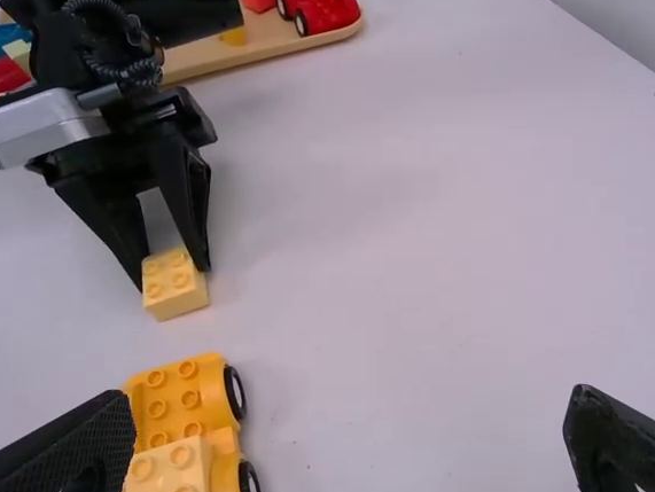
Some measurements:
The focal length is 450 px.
Input: Which is the more faraway one, the surface at (218, 374) or the surface at (26, 265)?
A. the surface at (218, 374)
B. the surface at (26, 265)
Output: B
Input: Is the surface at (75, 63) further back in the scene than the surface at (444, 318)?
A. Yes
B. No
Output: B
Input: what depth is the surface at (287, 322) at
A. 26.6 centimetres
B. 14.2 centimetres
C. 49.7 centimetres
Output: A
Input: Are the camera and the surface at (5, 424) separated by more than 60 centimetres?
A. Yes
B. No
Output: B
Input: What's the z-distance of the surface at (528, 295) from the camera?
A. 25.9 centimetres
B. 47.5 centimetres
C. 14.1 centimetres
D. 87.0 centimetres
Output: A
Input: How much distance lies between the surface at (287, 322) and the surface at (528, 295), point to point?
A. 46.0 centimetres
B. 14.3 centimetres
C. 7.9 centimetres
D. 25.6 centimetres
Output: B
